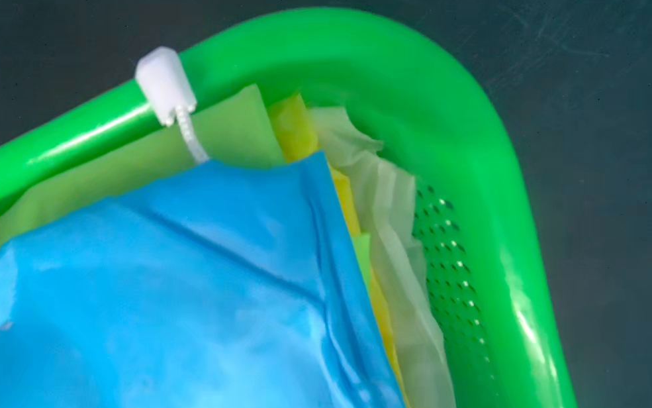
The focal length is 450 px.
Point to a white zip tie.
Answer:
(166, 83)

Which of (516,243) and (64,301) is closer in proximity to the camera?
(64,301)

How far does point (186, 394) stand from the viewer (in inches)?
4.75

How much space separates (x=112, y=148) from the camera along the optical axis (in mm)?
133

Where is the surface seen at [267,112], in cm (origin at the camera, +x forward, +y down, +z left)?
(14.4, -2.7, 2.0)

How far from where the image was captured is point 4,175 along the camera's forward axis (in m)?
0.131

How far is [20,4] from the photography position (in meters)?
0.214

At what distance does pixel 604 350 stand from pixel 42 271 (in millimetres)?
270

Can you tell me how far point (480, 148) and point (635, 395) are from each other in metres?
0.202

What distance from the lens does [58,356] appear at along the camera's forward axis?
4.68 inches

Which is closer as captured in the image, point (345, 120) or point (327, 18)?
point (327, 18)

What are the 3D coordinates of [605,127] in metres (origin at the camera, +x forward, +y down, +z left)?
(0.238, -0.030, -0.124)

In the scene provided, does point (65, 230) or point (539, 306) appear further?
point (539, 306)

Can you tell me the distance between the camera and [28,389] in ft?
0.389

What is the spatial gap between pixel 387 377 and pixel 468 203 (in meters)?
0.056

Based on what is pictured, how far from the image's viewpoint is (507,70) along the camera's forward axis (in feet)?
0.758

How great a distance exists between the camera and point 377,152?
0.173m

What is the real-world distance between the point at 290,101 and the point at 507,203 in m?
0.070
